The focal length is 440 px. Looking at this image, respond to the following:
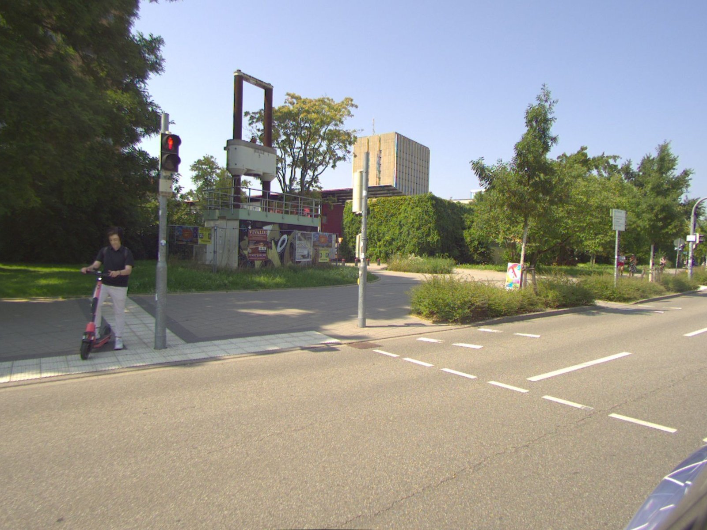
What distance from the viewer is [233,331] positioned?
26.0ft

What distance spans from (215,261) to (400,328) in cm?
1158

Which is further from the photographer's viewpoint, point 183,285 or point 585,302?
point 585,302

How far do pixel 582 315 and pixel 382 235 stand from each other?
90.9 ft

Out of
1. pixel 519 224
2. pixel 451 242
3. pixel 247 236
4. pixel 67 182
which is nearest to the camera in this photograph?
pixel 67 182

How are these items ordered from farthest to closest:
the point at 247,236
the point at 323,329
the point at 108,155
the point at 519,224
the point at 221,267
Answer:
the point at 519,224
the point at 247,236
the point at 221,267
the point at 108,155
the point at 323,329

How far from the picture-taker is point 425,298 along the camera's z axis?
10745mm

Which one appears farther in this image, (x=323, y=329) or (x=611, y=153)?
(x=611, y=153)

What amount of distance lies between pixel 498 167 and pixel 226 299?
28.3ft

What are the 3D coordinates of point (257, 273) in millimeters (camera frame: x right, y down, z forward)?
(-3480, 299, 15717)

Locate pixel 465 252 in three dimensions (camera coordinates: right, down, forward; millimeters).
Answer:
(10403, -1092, 41962)

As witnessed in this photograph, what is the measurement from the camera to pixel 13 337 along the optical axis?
6.68m

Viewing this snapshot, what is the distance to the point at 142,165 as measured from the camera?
1506 centimetres

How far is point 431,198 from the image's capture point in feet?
122

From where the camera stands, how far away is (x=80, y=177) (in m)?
12.5

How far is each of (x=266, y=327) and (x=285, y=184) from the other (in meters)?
39.7

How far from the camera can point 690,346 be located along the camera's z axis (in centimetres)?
807

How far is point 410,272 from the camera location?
25230 millimetres

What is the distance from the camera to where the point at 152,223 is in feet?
81.9

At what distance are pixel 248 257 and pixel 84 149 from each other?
653 centimetres

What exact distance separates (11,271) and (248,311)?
9990 millimetres

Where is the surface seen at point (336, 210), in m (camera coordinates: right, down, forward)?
(-2.68, -8.07, 66.73)
